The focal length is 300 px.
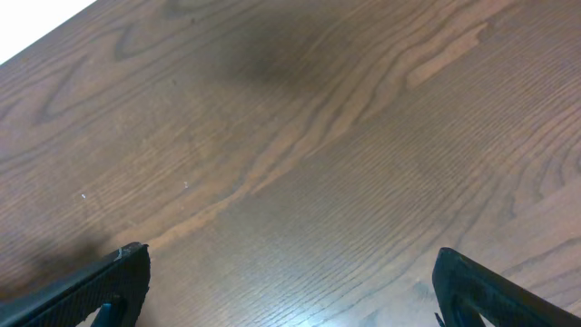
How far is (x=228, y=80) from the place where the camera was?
374 mm

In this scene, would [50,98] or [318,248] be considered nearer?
[318,248]

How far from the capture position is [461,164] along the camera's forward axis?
32.9 cm

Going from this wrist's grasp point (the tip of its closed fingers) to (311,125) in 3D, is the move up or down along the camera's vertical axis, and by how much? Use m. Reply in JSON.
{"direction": "up", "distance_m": 0.078}

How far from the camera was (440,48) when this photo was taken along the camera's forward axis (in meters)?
0.351

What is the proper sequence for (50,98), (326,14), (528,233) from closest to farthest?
(528,233) < (326,14) < (50,98)

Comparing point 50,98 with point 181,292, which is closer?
point 181,292

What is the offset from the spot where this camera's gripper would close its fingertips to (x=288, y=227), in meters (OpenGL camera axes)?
(0.001, -0.040, -0.245)

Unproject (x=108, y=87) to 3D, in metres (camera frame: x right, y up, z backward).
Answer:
(-0.240, 0.100, -0.390)

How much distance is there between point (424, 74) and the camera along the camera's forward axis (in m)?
0.348

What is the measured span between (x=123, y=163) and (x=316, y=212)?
0.251 m

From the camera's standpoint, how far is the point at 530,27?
344mm

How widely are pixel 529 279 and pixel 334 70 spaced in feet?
1.022

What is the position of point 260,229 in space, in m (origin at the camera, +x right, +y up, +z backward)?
(-0.031, -0.078, -0.343)

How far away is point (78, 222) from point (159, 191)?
0.113 meters

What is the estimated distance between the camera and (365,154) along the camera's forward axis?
0.342m

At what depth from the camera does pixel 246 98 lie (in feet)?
1.207

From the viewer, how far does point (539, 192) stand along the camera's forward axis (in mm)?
317

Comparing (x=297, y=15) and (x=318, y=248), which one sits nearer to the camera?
(x=318, y=248)

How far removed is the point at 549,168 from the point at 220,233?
1.232ft

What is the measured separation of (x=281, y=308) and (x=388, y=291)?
0.118 meters

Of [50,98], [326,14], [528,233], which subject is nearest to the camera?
[528,233]

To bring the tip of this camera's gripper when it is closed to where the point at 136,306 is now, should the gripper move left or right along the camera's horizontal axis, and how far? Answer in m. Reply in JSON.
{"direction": "left", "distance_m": 0.047}

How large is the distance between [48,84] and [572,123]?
652 millimetres

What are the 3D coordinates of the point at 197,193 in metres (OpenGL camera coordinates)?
(-0.109, -0.037, -0.357)

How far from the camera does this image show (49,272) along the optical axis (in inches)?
14.27

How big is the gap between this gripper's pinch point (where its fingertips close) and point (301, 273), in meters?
0.253
